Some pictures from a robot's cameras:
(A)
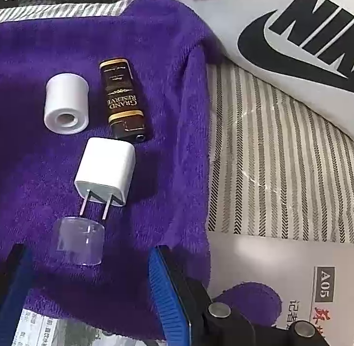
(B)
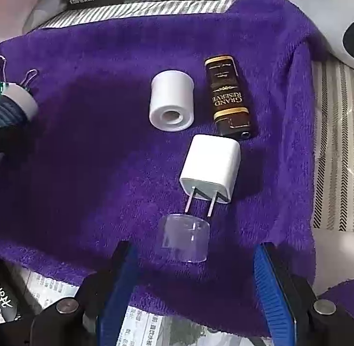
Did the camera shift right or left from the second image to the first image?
right
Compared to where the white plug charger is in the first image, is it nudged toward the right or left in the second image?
right
